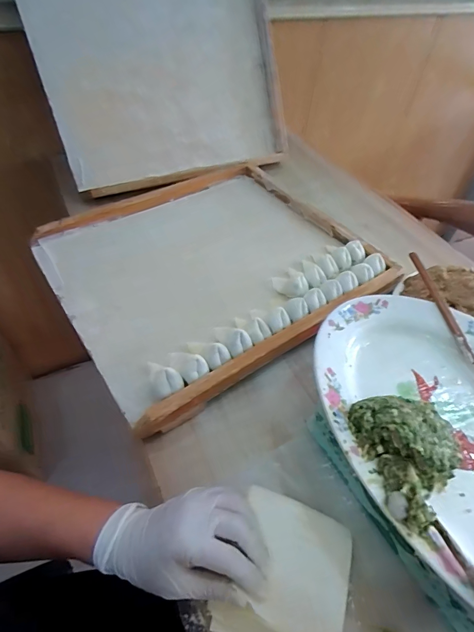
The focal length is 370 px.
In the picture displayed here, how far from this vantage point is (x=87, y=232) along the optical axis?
0.632 m

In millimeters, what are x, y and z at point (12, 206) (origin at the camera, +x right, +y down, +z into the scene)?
(-566, -275, 922)

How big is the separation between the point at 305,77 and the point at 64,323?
1042mm

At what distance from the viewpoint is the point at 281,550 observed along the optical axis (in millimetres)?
327

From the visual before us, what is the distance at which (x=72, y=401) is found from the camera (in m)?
1.166

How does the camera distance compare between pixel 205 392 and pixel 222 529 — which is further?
pixel 205 392

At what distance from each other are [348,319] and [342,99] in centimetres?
105.3

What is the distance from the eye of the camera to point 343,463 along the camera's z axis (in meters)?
0.378

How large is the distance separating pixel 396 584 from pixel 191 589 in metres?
0.183

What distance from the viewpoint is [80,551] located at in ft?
1.106

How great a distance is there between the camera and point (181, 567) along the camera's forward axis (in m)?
0.293

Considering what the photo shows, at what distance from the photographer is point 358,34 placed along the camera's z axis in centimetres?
104.8

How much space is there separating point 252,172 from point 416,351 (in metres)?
0.522

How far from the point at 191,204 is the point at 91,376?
833 millimetres

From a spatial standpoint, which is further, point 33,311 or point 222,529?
point 33,311

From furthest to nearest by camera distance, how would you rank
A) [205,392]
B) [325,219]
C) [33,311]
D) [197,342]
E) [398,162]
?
[398,162], [33,311], [325,219], [197,342], [205,392]

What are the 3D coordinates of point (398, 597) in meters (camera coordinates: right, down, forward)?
(0.142, 0.247, 0.322)

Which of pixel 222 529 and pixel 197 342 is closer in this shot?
pixel 222 529

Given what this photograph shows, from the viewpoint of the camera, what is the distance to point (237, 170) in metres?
0.770

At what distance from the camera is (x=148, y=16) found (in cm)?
71.2

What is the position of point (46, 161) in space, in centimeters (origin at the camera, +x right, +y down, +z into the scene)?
(-45.8, -37.1, 88.1)

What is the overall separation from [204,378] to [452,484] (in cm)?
25.6

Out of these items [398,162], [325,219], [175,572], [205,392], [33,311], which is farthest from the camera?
[398,162]
